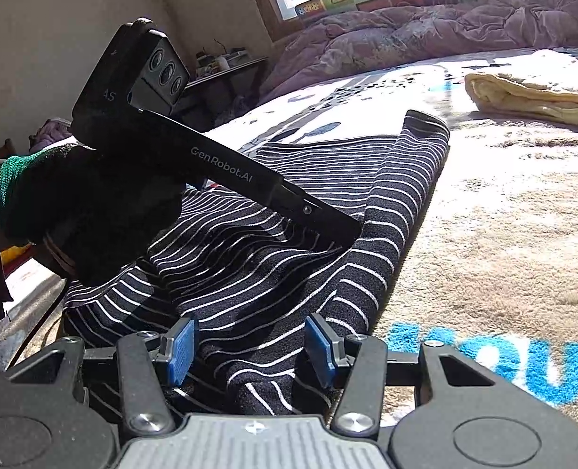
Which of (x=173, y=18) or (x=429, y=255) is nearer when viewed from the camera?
(x=429, y=255)

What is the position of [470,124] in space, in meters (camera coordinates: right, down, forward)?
(0.216, -0.127, 0.358)

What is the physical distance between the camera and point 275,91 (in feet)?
5.056

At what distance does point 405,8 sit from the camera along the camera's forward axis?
4.283 feet

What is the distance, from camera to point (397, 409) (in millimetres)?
118

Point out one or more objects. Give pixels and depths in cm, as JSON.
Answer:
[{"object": "purple duvet", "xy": [421, 28], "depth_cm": 116.1}]

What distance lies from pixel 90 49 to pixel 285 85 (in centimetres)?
124.3

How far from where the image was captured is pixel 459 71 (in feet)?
2.426

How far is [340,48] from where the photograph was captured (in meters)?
1.359

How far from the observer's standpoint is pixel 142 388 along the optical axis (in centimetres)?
6.4

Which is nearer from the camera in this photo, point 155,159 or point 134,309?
point 155,159

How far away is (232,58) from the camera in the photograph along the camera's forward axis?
71.93 inches

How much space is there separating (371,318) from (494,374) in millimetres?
86

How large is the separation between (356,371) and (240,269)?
0.152m

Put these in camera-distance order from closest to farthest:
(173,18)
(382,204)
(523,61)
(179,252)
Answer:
(382,204) → (179,252) → (523,61) → (173,18)

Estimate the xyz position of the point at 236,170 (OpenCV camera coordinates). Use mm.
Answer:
(-28, -34, 185)

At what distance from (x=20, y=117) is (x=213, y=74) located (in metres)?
1.105

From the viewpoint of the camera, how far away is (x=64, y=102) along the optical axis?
5.080ft
